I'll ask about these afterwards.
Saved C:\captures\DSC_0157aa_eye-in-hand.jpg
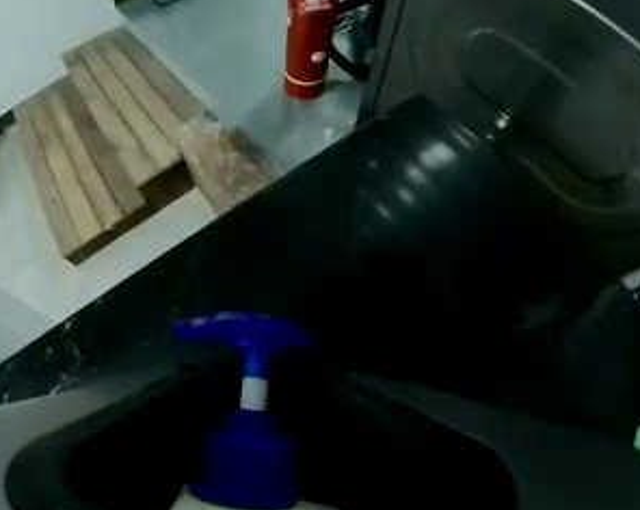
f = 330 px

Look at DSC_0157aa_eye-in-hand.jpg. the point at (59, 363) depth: 0.109m.
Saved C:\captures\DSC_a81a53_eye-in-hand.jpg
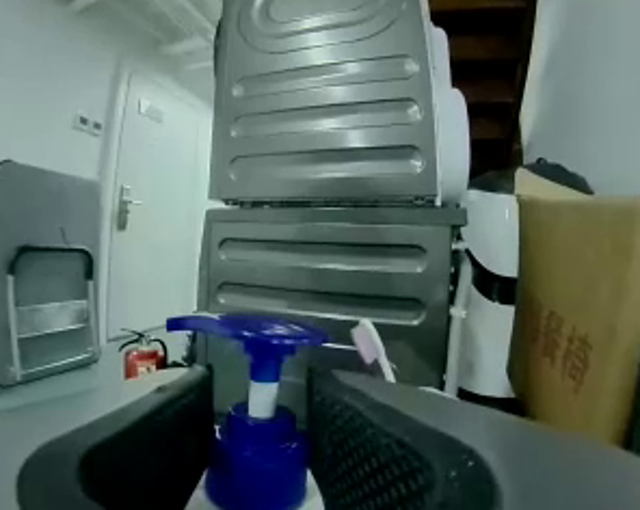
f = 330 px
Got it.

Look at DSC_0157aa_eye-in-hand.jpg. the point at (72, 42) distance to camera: 1.106m.
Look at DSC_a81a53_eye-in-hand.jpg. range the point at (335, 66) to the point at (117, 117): 2.087m.
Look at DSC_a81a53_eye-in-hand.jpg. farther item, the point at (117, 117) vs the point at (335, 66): The point at (117, 117).
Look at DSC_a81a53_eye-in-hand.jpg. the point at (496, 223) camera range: 1.193m.
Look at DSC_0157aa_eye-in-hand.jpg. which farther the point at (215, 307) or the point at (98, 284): The point at (98, 284).
